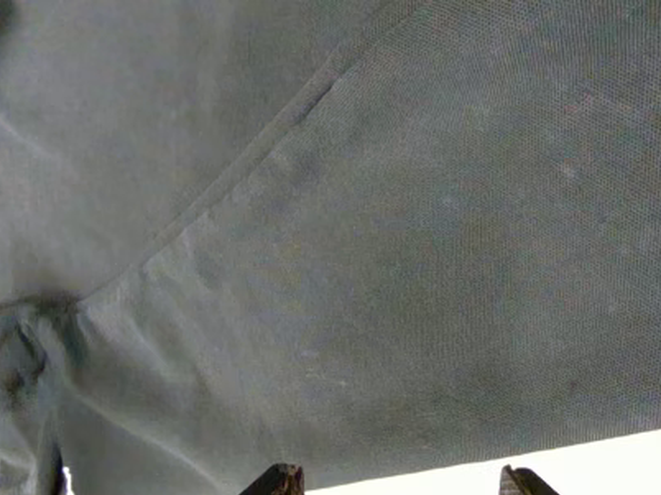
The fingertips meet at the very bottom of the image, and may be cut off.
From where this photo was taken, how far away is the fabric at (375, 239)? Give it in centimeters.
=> 19.4
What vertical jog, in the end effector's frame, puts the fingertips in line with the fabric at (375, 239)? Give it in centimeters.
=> 0.9 up
